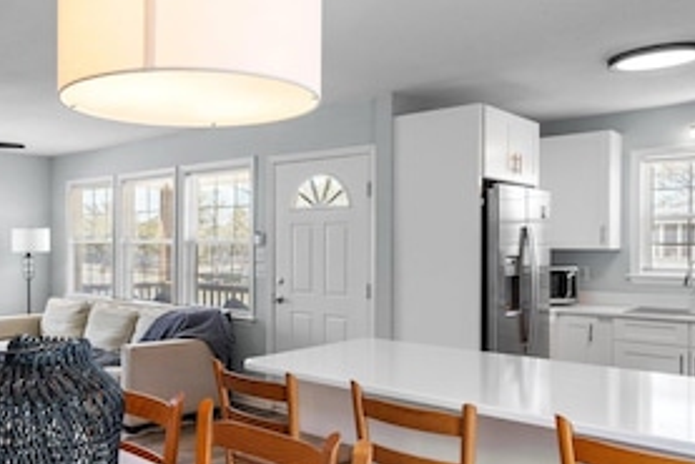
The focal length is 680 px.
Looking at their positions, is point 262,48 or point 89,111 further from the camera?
point 89,111

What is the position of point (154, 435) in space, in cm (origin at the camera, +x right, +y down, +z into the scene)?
(-137, 143, 454)

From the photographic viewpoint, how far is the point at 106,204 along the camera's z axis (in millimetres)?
6896

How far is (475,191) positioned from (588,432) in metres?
2.74

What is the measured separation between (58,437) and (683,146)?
17.7 feet

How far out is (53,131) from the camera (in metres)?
5.80

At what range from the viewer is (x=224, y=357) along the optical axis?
536cm

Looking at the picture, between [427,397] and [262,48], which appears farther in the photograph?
[427,397]

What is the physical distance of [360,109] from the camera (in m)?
5.13

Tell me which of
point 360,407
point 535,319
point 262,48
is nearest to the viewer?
point 262,48

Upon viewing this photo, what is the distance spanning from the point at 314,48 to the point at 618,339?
4.54m

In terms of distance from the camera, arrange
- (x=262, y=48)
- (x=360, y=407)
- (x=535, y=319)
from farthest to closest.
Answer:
(x=535, y=319)
(x=360, y=407)
(x=262, y=48)

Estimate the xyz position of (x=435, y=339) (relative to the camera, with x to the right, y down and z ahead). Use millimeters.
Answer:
(535, 730, 4714)

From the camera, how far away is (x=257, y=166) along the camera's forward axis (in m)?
5.61

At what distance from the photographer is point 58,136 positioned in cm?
605

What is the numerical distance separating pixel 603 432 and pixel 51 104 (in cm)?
422

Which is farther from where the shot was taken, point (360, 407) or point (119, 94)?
point (360, 407)

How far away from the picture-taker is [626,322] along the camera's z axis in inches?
203

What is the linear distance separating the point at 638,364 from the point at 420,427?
367 cm

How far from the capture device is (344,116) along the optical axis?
5.19m

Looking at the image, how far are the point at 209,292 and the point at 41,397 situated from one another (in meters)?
5.11

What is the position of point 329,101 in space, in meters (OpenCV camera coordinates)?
(-0.18, -0.96, 5.16)

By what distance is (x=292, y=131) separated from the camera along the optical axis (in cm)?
542
